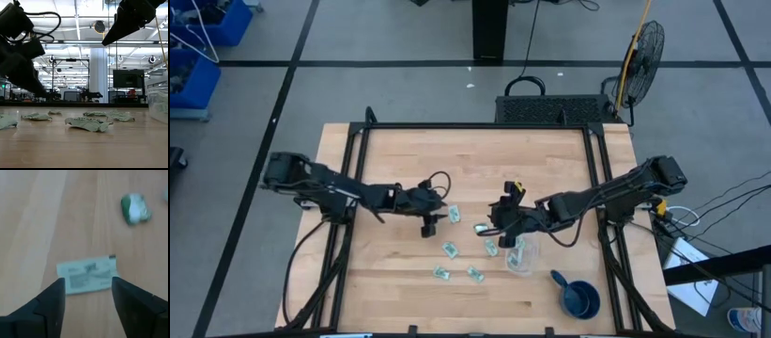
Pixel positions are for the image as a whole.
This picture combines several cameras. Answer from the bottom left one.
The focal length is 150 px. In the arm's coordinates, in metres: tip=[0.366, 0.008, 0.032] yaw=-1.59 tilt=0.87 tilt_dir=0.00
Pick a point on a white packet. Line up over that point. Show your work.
White packet: pixel (87, 274)
Going straight down, the gripper lands at: (85, 296)
Error right in the picture ≈ 0.003 m
Error up in the picture ≈ 0.021 m
Picture right, in the arm's axes = (cos(yaw), sin(yaw)) = (cos(-1.59), sin(-1.59)) = (-0.019, -1.000)
Picture up, in the arm's axes = (-sin(yaw), cos(yaw)) = (1.000, -0.019)
Move = error right × picture right + error up × picture up = 0.003 × (-0.019, -1.000) + 0.021 × (1.000, -0.019) = (0.021, -0.003) m
Goal = tip + move = (0.366, 0.008) + (0.021, -0.003) = (0.387, 0.005) m
Distance to move = √(0.021² + (-0.003)²) = 0.021 m
Lined up before the move (within 0.02 m)? 0.021 ≥ 0.02, so no
